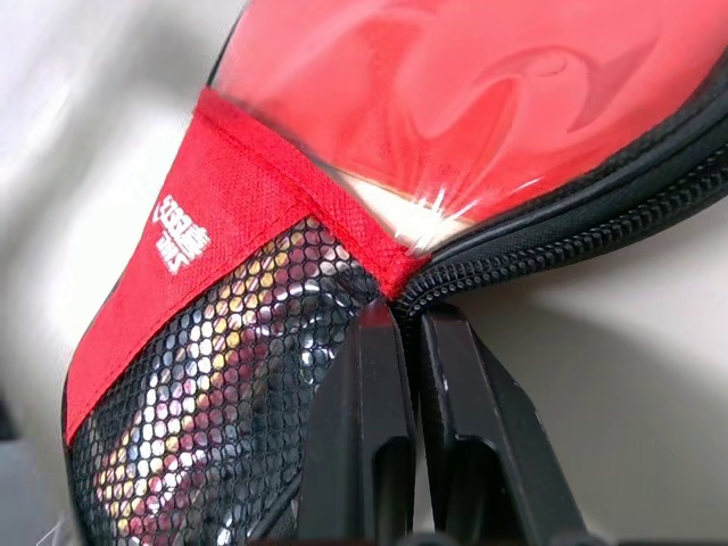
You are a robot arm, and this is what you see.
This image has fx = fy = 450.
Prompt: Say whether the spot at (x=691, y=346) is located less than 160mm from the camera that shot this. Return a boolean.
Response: true

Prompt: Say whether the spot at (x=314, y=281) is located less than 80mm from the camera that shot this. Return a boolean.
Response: false

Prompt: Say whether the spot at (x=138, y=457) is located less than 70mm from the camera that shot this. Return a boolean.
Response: false

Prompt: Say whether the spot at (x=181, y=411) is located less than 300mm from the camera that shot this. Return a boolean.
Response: true

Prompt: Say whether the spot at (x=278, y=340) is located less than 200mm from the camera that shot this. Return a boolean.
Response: true

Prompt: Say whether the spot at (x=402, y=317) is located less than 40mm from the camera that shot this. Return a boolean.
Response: false

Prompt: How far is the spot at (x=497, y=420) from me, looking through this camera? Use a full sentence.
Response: The z-distance from the camera to the spot at (x=497, y=420) is 63mm.

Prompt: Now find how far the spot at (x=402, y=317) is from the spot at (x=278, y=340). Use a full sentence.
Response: The 3D distance between the spot at (x=278, y=340) and the spot at (x=402, y=317) comes to 42mm.

